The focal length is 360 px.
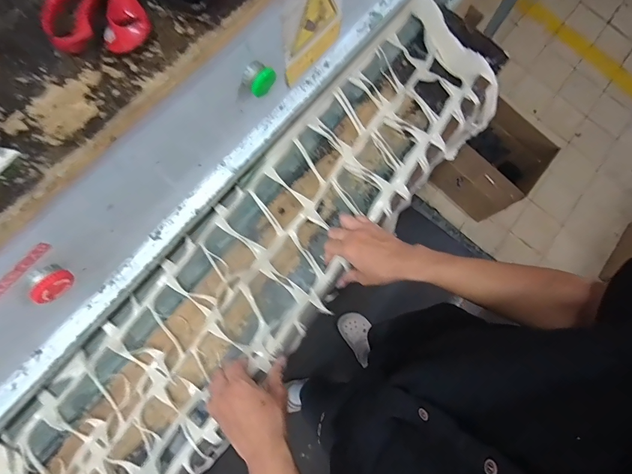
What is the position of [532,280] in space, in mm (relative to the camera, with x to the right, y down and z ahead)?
(271, 54, 421)

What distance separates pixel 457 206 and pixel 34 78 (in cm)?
164.3

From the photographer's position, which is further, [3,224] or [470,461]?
[3,224]

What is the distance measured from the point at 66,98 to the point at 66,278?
18.4cm

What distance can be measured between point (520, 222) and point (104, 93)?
5.837 feet

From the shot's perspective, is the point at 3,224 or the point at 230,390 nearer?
the point at 3,224

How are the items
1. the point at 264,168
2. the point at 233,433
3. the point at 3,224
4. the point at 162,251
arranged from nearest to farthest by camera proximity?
the point at 3,224 < the point at 233,433 < the point at 162,251 < the point at 264,168

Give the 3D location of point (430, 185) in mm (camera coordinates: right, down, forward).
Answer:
(569, -256, 1707)

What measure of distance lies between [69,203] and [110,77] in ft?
0.872

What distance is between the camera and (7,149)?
0.332m

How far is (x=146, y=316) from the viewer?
581 mm

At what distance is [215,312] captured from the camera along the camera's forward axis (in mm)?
554

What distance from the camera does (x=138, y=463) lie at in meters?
0.537

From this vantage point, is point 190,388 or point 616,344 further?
point 190,388

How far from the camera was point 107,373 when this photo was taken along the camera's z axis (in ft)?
1.859

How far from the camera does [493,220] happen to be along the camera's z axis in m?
1.704

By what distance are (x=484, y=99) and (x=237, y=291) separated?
1.870ft

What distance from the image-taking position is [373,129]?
61.9cm

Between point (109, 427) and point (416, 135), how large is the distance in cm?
65.6

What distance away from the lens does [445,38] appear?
69.9 centimetres

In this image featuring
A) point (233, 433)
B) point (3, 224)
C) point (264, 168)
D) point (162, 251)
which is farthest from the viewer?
point (264, 168)

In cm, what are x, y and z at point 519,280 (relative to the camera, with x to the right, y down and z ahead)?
(25.9, 5.5, 42.8)

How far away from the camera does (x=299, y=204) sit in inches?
24.29
